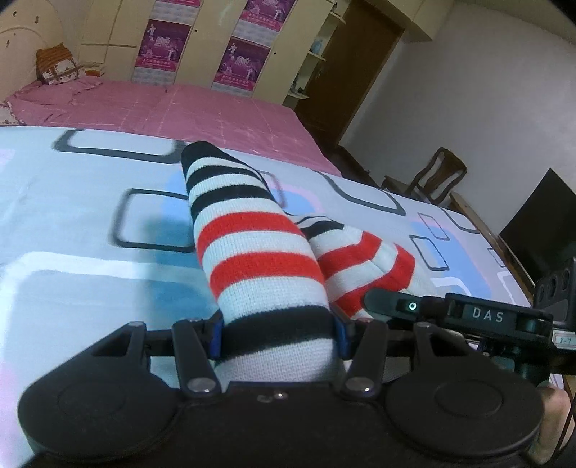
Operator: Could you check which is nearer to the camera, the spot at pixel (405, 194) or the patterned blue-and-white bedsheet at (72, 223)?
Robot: the patterned blue-and-white bedsheet at (72, 223)
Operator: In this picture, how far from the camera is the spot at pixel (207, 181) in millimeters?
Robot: 177 millimetres
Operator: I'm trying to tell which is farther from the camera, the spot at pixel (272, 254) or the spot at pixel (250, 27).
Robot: the spot at pixel (250, 27)
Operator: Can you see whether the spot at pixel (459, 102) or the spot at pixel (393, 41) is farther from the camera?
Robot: the spot at pixel (393, 41)
